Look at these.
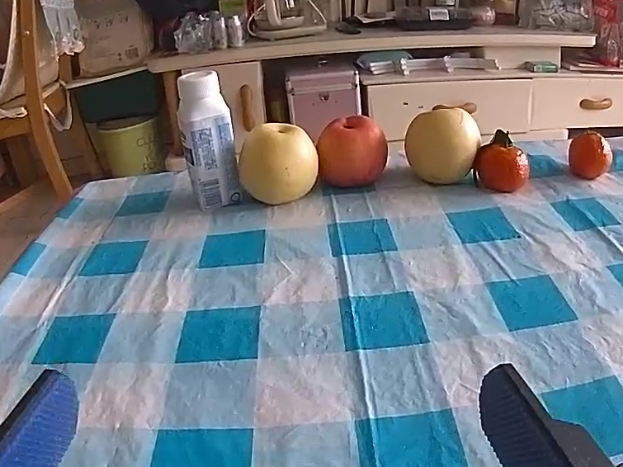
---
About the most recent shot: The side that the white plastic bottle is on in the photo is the left.
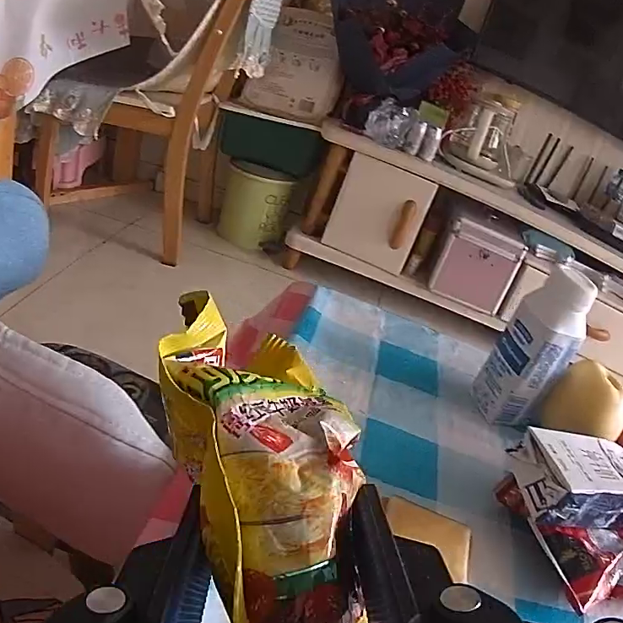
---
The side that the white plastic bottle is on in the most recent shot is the right.
